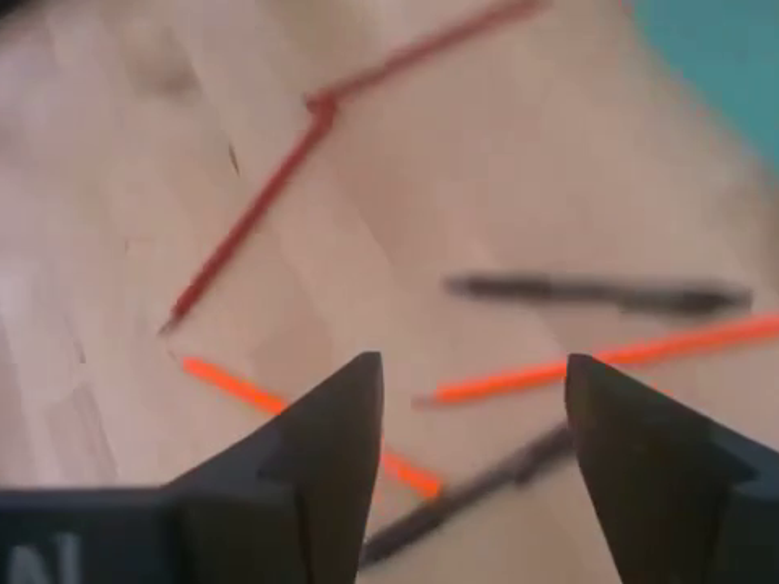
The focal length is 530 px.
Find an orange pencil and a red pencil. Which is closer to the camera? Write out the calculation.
Orange pencil: at (758, 326), depth ≈ 23.3 cm
Red pencil: at (323, 120), depth ≈ 33.0 cm
Depths: 23.3 < 33.0
Closer to the camera: orange pencil
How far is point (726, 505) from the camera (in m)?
0.06
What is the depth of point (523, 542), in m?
0.23
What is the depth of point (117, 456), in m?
0.29
